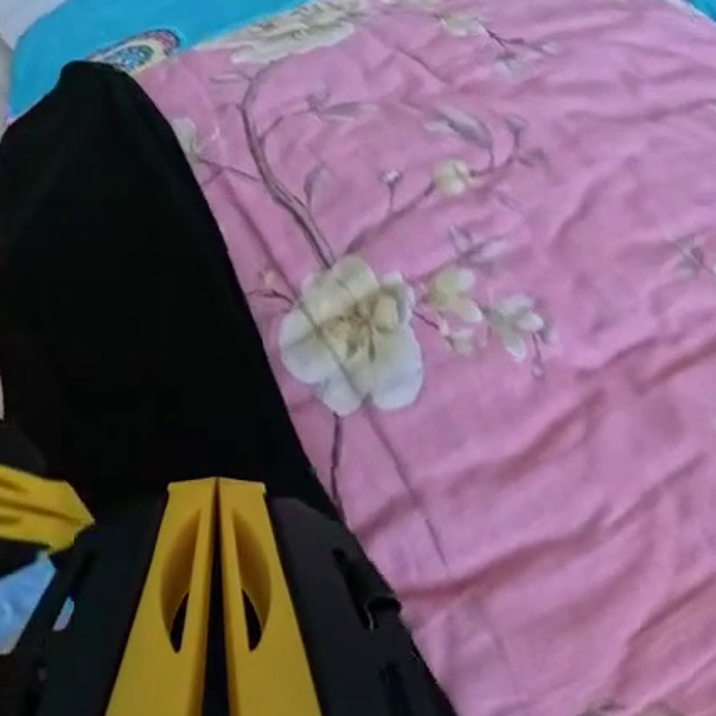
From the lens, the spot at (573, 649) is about 0.213 metres away.
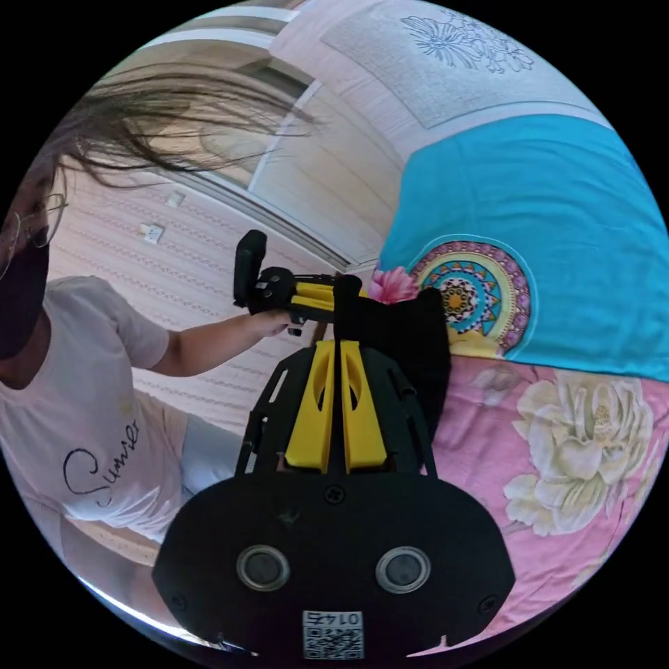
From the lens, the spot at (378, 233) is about 1.120 metres away.
